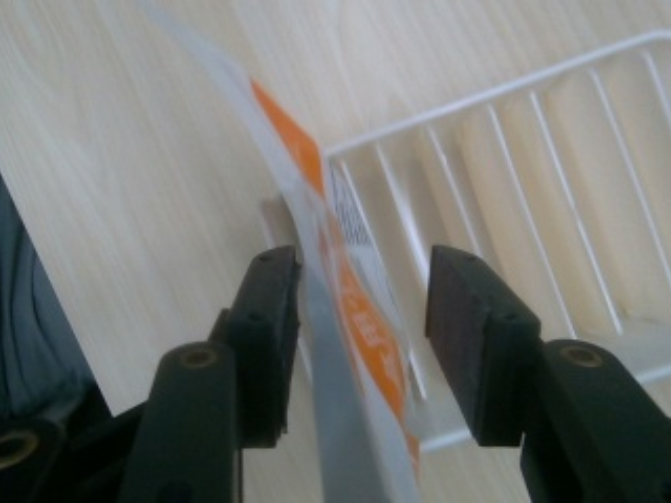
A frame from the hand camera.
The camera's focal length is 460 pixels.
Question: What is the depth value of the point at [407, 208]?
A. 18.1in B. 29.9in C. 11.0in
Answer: C

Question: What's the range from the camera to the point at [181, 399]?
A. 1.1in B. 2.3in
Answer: B

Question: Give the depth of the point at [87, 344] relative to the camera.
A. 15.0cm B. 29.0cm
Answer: B

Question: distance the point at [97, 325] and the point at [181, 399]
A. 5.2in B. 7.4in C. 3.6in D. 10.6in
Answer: D

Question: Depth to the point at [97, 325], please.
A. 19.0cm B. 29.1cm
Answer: B

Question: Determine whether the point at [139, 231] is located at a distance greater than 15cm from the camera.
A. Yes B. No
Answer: A

